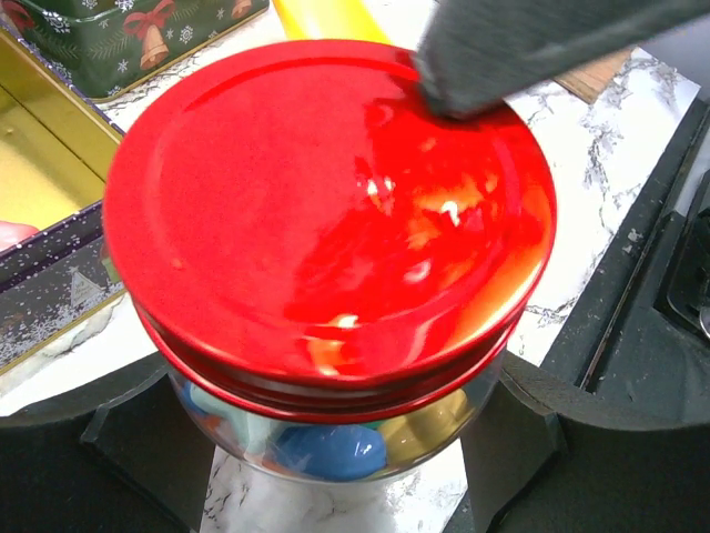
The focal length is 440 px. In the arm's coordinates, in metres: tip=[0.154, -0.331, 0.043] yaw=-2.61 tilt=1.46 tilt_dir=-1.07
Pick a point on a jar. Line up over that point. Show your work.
Jar: at (328, 250)
Going straight down, the gripper lands at: (338, 327)
Error right in the image ≈ -0.022 m
Error up in the image ≈ -0.035 m (measured in the arm's xy plane; from this camera angle, the point appears above the landing spot)
Image right, in the arm's axes = (cos(yaw), sin(yaw)) = (cos(-2.61), sin(-2.61)) = (-0.862, -0.507)
Image up, in the arm's axes = (-sin(yaw), cos(yaw)) = (0.507, -0.862)
Move = error right * image right + error up * image up = -0.022 * (-0.862, -0.507) + (-0.035) * (0.507, -0.862) = (0.001, 0.041) m
Goal = tip + move = (0.154, -0.331) + (0.001, 0.041) = (0.155, -0.290) m
Distance to move = sqrt(0.001^2 + 0.041^2) = 0.041 m
Already lined up (within 0.02 m)? 0.041 >= 0.02, so no
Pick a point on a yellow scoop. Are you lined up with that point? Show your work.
Yellow scoop: at (306, 19)
Going straight down, the gripper lands at: (338, 327)
Error right in the image ≈ -0.024 m
Error up in the image ≈ 0.180 m
Image right, in the arm's axes = (cos(yaw), sin(yaw)) = (cos(-2.61), sin(-2.61)) = (-0.862, -0.507)
Image up, in the arm's axes = (-sin(yaw), cos(yaw)) = (0.507, -0.862)
Move = error right * image right + error up * image up = -0.024 * (-0.862, -0.507) + 0.180 * (0.507, -0.862) = (0.112, -0.143) m
Goal = tip + move = (0.154, -0.331) + (0.112, -0.143) = (0.266, -0.474) m
Distance to move = sqrt(0.112^2 + (-0.143)^2) = 0.182 m
Lined up (within 0.02 m)? 0.182 >= 0.02, so no
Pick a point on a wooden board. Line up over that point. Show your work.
Wooden board: at (585, 82)
Going straight down, the gripper lands at: (338, 327)
Error right in the image ≈ 0.217 m
Error up in the image ≈ 0.273 m
Image right, in the arm's axes = (cos(yaw), sin(yaw)) = (cos(-2.61), sin(-2.61)) = (-0.862, -0.507)
Image up, in the arm's axes = (-sin(yaw), cos(yaw)) = (0.507, -0.862)
Move = error right * image right + error up * image up = 0.217 * (-0.862, -0.507) + 0.273 * (0.507, -0.862) = (-0.049, -0.345) m
Goal = tip + move = (0.154, -0.331) + (-0.049, -0.345) = (0.105, -0.676) m
Distance to move = sqrt((-0.049)^2 + (-0.345)^2) = 0.348 m
Already lined up (within 0.02 m)? 0.348 >= 0.02, so no
